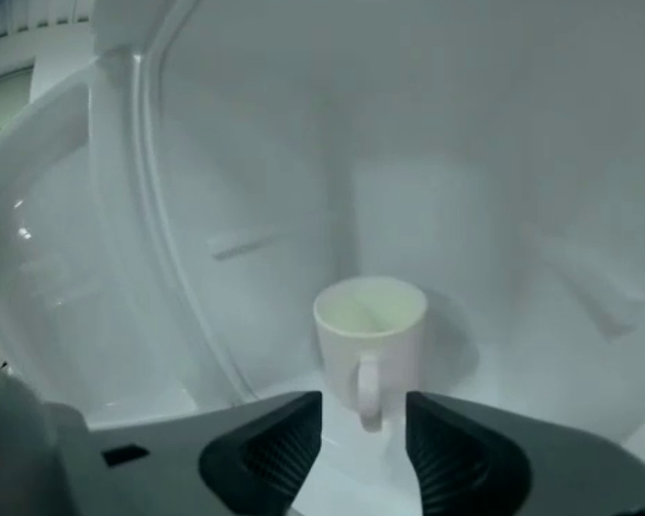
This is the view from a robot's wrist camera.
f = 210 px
Operator: the depth at the surface at [433, 423]? Round it.
Robot: Close to 0.06 metres.
Operator: Depth to the surface at [472, 445], please. Round it.
Robot: It's 0.04 metres away.
Operator: Between the surface at [433, 423] and the surface at [458, 418], how far is it? Round it.
Robot: That's roughly 0.01 metres.
